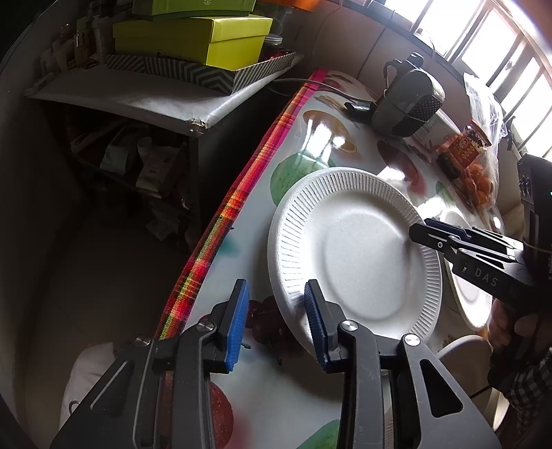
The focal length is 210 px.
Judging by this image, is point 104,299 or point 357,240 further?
point 104,299

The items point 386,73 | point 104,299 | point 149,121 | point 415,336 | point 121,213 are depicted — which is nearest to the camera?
point 415,336

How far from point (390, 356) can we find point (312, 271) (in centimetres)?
8.5

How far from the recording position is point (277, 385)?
107mm

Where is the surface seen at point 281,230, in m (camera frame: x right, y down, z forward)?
(0.004, -0.001, 0.137)

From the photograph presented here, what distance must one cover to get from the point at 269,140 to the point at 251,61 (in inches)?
8.47

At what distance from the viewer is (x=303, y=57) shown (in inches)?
17.06

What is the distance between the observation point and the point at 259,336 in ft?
0.390

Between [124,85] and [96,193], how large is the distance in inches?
22.60

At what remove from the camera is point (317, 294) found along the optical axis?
105 millimetres

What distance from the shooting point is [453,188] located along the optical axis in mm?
304

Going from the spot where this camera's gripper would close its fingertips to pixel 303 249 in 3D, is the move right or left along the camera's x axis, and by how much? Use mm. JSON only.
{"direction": "right", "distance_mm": 20}

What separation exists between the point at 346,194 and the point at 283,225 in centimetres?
7.1

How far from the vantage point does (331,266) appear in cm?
14.9

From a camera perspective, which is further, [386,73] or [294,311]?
[386,73]

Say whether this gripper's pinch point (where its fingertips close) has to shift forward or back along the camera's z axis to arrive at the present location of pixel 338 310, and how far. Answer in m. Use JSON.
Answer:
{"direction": "back", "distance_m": 0.038}

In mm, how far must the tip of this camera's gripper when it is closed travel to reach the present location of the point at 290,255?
23

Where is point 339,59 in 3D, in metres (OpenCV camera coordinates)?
(0.177, -0.472, 0.418)

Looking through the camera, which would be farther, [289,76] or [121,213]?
[121,213]

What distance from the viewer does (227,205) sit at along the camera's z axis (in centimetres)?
15.5

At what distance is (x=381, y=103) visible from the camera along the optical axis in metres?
0.239

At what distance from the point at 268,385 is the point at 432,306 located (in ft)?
0.506

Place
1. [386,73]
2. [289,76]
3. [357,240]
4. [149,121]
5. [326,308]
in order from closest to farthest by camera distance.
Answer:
[326,308], [357,240], [149,121], [386,73], [289,76]

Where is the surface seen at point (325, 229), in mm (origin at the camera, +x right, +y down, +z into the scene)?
(39, -2, 160)

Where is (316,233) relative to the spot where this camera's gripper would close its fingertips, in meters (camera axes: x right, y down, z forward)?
(0.031, -0.033, 0.024)

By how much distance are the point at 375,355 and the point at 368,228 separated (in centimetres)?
13.2

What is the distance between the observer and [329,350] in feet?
0.226
